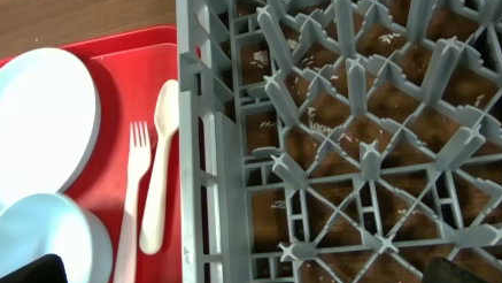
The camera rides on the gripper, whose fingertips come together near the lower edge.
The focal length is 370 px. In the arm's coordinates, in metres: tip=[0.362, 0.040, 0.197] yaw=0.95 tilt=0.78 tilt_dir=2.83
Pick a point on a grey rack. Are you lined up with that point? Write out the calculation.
Grey rack: at (363, 150)
Spot straight below the gripper: (321, 261)
Gap right in the picture ≈ 0.035 m
Gap up in the picture ≈ 0.069 m
Picture right, in the arm's axes = (cos(yaw), sin(yaw)) = (cos(0.95), sin(0.95)) = (0.582, 0.813)
Picture up, in the arm's axes = (-sin(yaw), cos(yaw)) = (-0.813, 0.582)
Move = gap right * picture right + gap up * picture up = 0.035 * (0.582, 0.813) + 0.069 * (-0.813, 0.582) = (-0.036, 0.069) m
Goal = tip + move = (0.362, 0.040) + (-0.036, 0.069) = (0.326, 0.109) m
Length of the move = sqrt((-0.036)^2 + 0.069^2) = 0.078 m
Lined up (within 0.02 m)? 0.078 >= 0.02, so no
